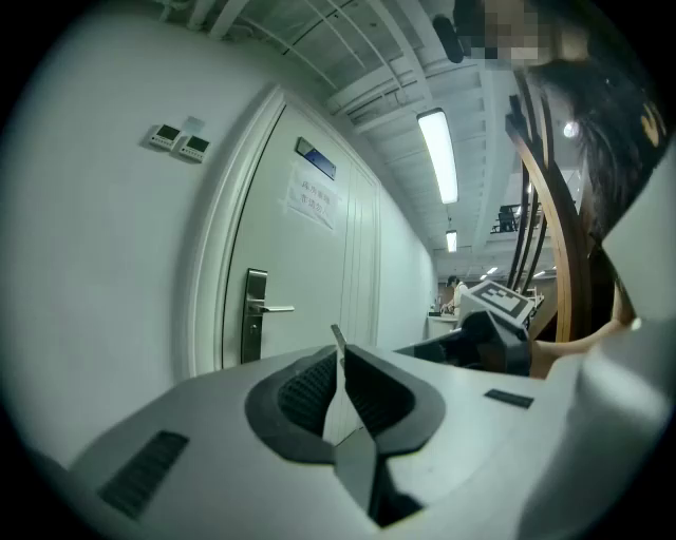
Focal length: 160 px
Q1. How far does the camera sit from point (247, 208) in m? Just the number.
A1. 0.50

Q2. Q: distance between point (474, 249) and the paper notice at (312, 198) in m? Just the number.
A2. 3.84

Q3. Which has the lower depth value, point (385, 185) or the paper notice at (312, 198)?
A3. paper notice at (312, 198)

Q4. Pick the nearer of point (276, 341) and point (474, 249).
A4. point (276, 341)

Q5. camera to point (406, 218) distance pls
In m, please. Just the number.
A5. 1.93

Q6. Where along the depth axis is point (466, 175), counting from the camera in m? Just the number.
A6. 1.42

